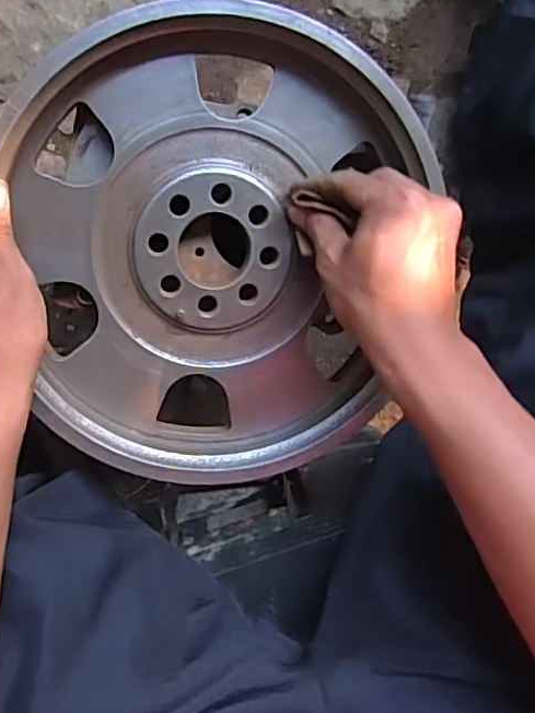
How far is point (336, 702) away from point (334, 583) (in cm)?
7.8

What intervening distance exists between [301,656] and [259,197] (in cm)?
30.3

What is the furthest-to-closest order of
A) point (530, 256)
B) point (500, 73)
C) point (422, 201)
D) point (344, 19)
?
point (344, 19)
point (500, 73)
point (530, 256)
point (422, 201)

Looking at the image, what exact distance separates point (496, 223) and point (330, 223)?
0.241 metres

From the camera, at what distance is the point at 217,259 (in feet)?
1.457

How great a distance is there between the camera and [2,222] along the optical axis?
36.1 cm

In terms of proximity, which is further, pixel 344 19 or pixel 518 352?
pixel 344 19

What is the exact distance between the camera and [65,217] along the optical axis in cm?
40.0

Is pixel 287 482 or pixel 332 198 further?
pixel 287 482

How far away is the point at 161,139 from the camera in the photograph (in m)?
0.398

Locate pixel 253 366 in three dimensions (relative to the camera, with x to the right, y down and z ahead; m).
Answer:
(-0.011, 0.006, 0.450)

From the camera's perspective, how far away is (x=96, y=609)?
38.5cm

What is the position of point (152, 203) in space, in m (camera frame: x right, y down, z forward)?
(-0.077, -0.103, 0.404)

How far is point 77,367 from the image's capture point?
425 mm

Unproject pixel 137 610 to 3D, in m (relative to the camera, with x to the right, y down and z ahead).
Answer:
(-0.081, 0.155, 0.398)

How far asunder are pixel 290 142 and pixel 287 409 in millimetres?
187

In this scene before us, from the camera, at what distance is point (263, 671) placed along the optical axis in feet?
1.351

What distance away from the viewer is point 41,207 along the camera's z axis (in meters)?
0.395

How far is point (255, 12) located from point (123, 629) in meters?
0.382

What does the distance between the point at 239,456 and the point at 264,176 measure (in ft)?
0.637

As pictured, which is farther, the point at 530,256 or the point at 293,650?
the point at 530,256

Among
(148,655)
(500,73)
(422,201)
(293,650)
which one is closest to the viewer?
(422,201)

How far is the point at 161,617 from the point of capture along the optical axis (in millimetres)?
407
